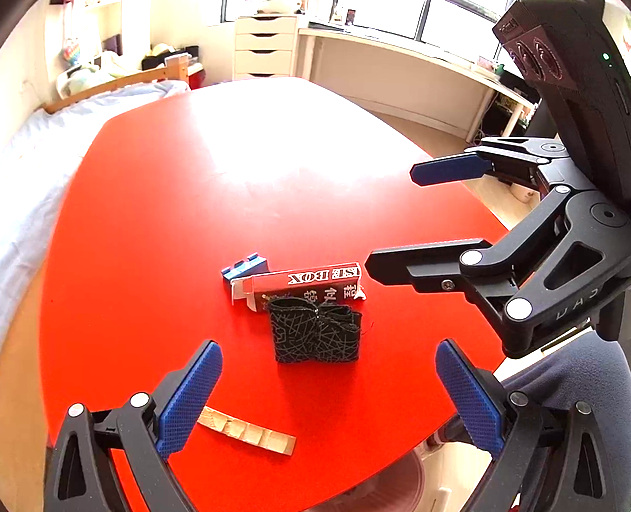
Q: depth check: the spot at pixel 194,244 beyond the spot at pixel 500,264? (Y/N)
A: Y
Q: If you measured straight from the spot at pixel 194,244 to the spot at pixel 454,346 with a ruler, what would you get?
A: 203 mm
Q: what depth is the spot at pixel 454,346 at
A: 91 mm
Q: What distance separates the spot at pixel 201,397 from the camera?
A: 84 mm
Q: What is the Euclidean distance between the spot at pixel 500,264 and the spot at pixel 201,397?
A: 115 mm
